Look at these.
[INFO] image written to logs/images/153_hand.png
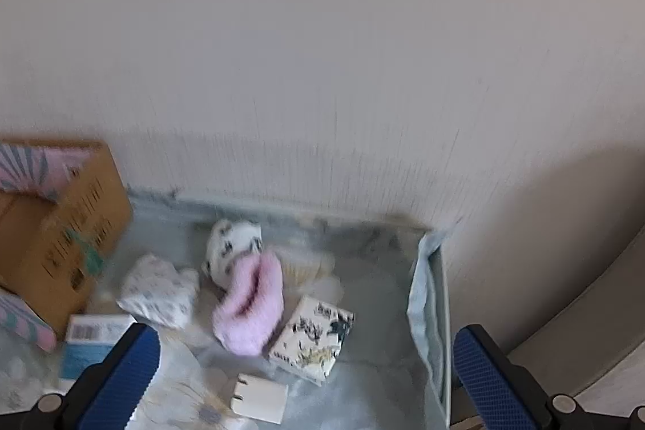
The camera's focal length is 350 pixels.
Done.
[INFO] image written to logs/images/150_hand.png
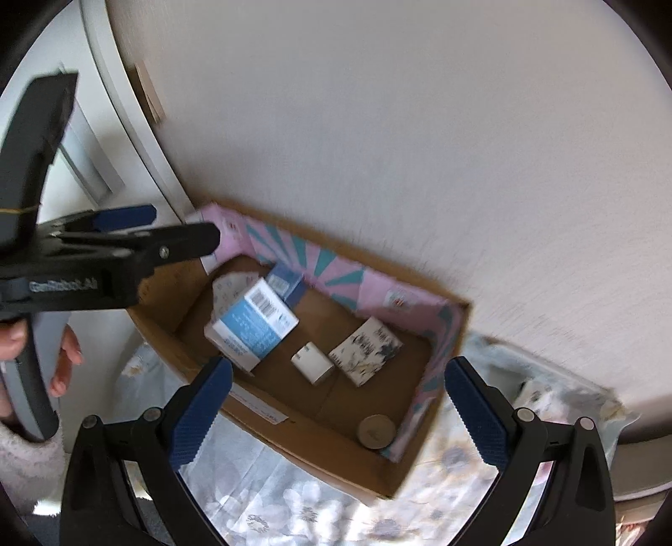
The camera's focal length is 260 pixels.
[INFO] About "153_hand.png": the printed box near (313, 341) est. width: 2 in.
